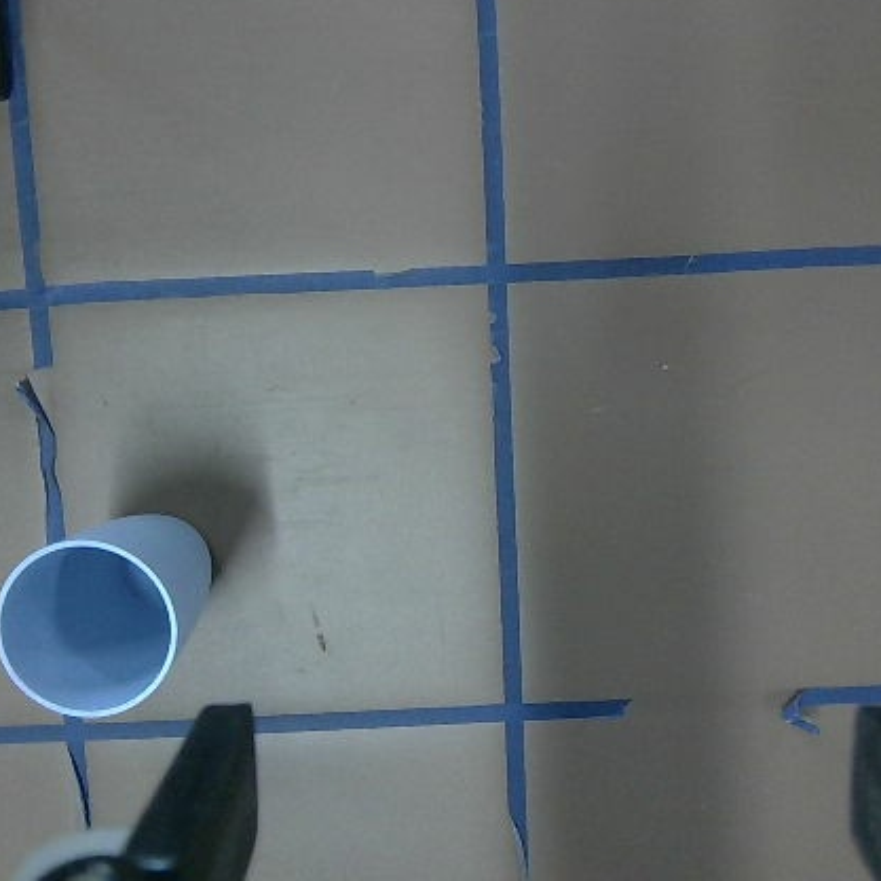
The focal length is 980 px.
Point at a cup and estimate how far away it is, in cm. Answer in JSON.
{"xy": [100, 607], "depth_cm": 50.7}
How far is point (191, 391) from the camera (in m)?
0.519
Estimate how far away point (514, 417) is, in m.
0.521
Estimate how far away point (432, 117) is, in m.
0.505
